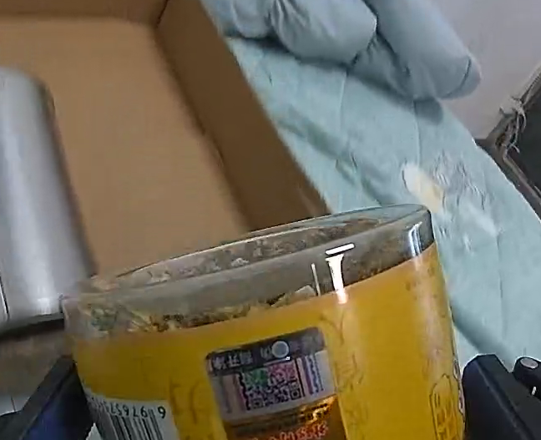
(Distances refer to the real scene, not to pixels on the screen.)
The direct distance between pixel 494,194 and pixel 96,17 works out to fifty-seven centimetres.
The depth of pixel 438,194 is sixty-one centimetres.
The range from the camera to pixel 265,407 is seven centimetres.
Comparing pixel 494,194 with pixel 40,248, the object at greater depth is pixel 494,194.
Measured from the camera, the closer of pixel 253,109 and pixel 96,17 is pixel 253,109.
